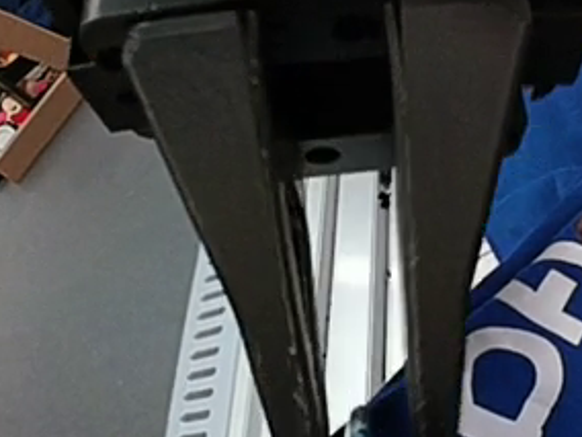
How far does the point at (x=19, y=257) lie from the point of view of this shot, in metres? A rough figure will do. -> 0.52 metres.
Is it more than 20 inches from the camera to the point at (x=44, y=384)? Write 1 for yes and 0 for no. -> 0
